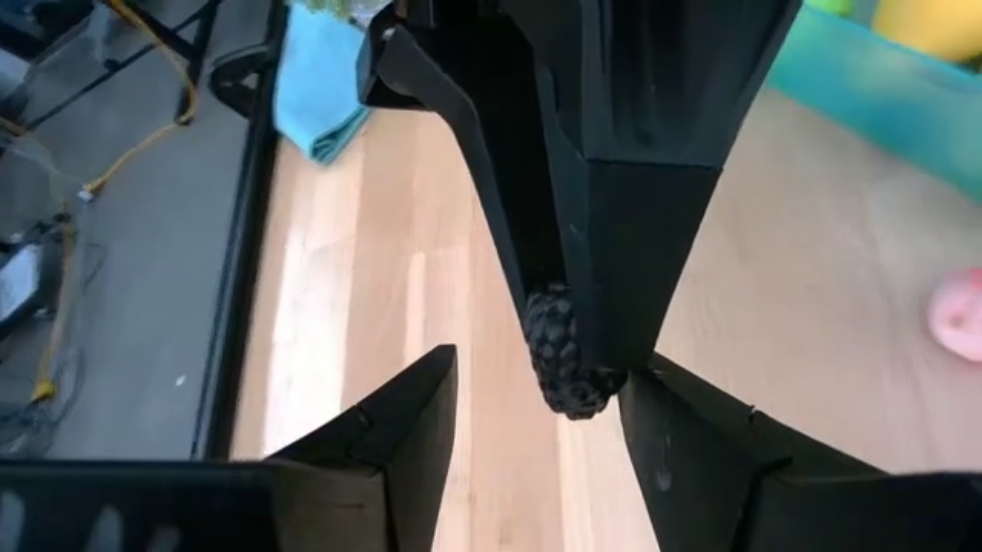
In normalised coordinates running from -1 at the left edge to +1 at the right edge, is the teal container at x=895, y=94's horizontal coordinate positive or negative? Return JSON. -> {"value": "positive"}
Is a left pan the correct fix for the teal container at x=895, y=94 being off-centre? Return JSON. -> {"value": "no"}
